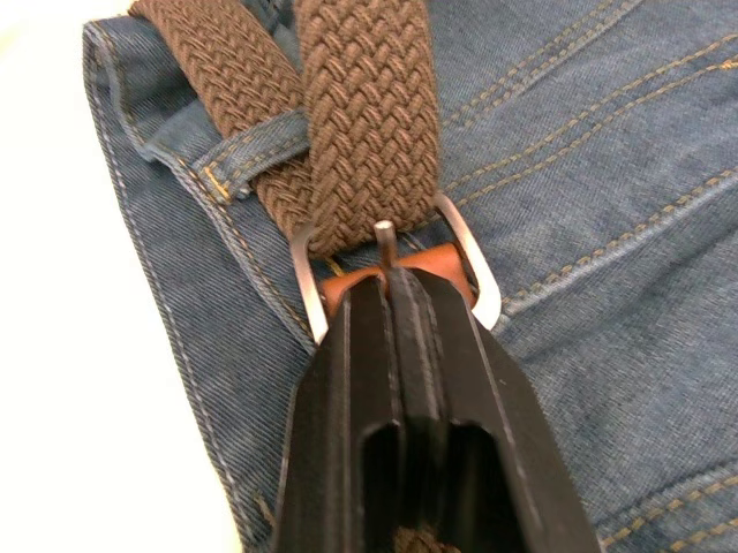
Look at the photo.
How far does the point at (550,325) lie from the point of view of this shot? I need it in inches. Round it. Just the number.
4
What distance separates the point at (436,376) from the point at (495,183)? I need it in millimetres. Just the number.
69
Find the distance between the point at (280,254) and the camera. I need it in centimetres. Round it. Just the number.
11
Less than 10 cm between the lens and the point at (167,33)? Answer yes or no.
no
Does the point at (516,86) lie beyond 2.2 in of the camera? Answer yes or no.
yes
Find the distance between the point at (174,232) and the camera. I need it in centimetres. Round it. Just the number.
13
